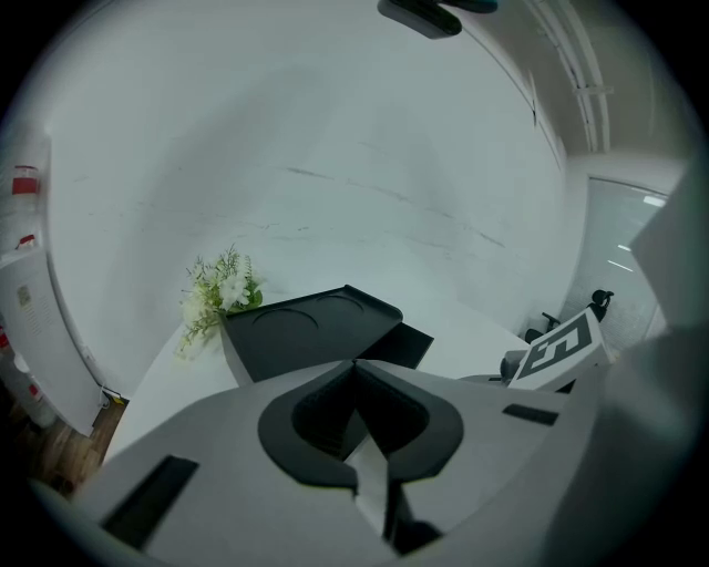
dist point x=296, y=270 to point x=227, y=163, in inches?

12.0 inches

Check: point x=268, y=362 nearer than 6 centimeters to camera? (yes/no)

no

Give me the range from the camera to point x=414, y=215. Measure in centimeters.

46.5 centimeters

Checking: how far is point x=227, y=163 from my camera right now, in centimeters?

27.2 centimeters

